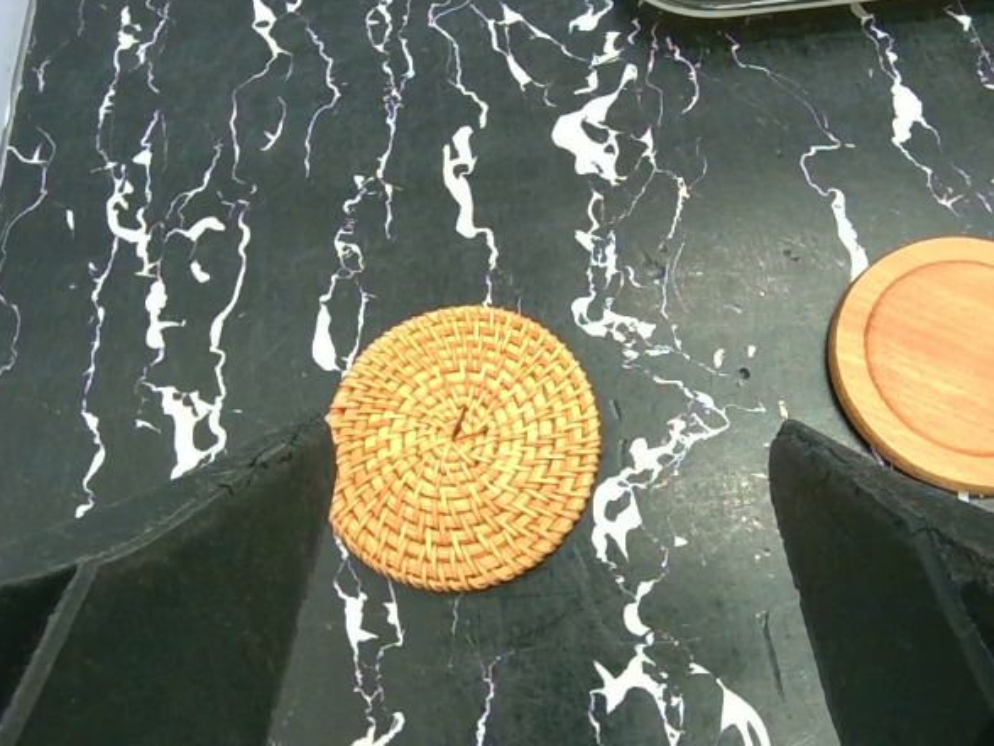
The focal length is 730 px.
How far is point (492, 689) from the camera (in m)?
0.227
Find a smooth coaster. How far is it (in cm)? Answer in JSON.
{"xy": [971, 349], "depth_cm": 24.3}
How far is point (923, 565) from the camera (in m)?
0.087
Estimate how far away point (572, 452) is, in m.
0.245
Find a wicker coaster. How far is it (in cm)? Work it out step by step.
Pixel: (462, 420)
Edge pixels: (464, 307), (464, 589)
Apparent size = 589 − 307 = 282 px
True size ≈ 9.8 cm
Depth = focal length × true size / apparent size = 730 × 9.8 / 282 = 25.4 cm
